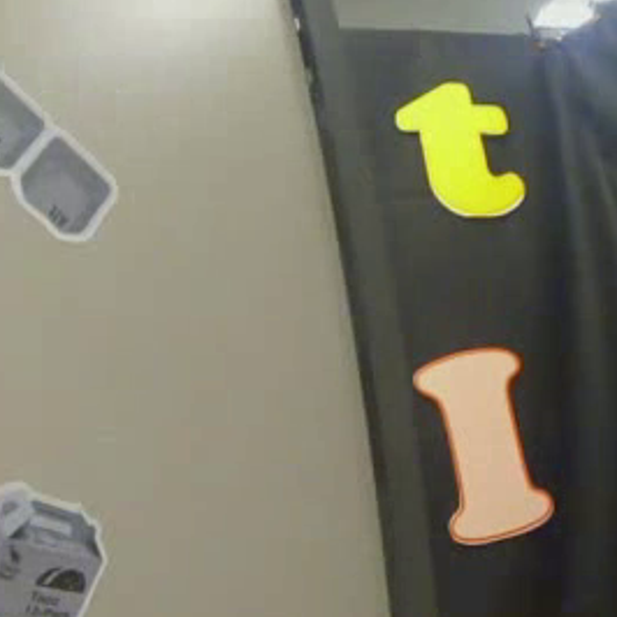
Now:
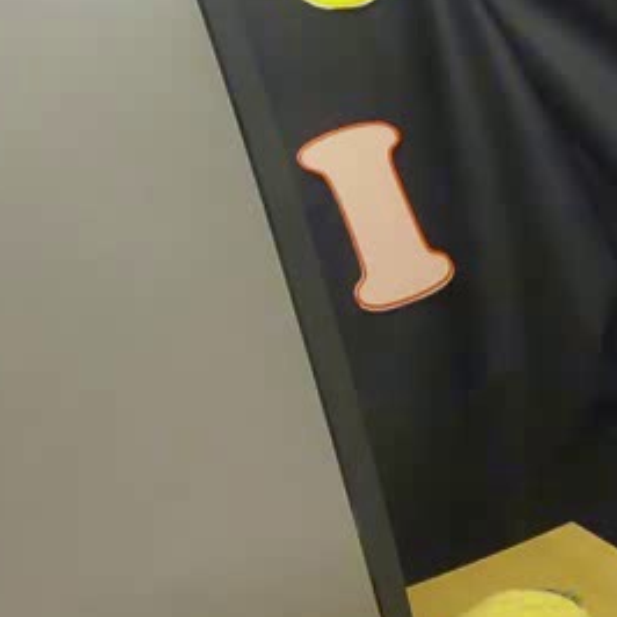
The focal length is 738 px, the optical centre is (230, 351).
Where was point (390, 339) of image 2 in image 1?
[479, 565]
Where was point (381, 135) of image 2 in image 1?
[501, 363]
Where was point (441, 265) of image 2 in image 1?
[541, 503]
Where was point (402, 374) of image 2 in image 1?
[485, 599]
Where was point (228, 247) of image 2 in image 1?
[344, 608]
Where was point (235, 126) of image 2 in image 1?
[375, 483]
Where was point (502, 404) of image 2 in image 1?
out of view
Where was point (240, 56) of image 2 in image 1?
[394, 403]
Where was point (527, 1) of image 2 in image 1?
out of view
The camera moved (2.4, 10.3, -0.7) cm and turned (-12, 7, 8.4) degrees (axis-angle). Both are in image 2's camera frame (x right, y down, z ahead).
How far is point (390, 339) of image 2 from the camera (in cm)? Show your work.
Match in image 1: (479, 565)
Lens distortion: too large to triangulate
Depth ≈ 102.2 cm
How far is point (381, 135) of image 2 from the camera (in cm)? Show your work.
Match in image 1: (501, 363)
Lens distortion: too large to triangulate
Depth ≈ 102.5 cm
